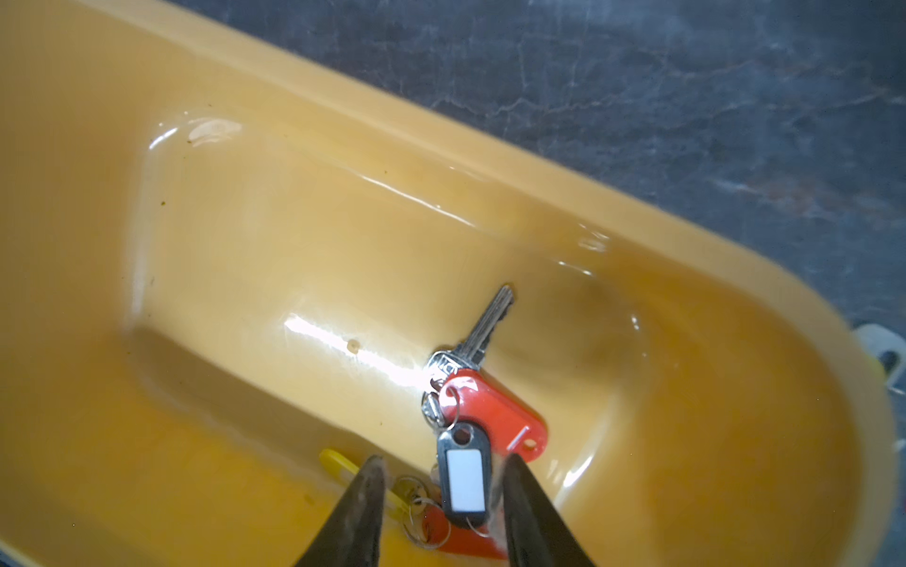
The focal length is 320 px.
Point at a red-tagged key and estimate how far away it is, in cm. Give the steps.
Pixel: (517, 432)
Edges: (444, 383), (540, 454)
Size in the image = sqrt((540 - 444)^2 + (454 - 383)^2) = 119 px
True size ≈ 4.8 cm
Depth = focal length * true size / size in the image = 320 * 4.8 / 119 = 12.9 cm
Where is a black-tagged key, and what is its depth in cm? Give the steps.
Pixel: (464, 445)
Edges: (439, 474), (490, 474)
Size in the image = 490 - 439 = 51 px
True size ≈ 2.2 cm
Depth = focal length * true size / size in the image = 320 * 2.2 / 51 = 13.8 cm
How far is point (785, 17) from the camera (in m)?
0.09
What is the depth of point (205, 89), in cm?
12.3
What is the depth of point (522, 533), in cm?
7.4
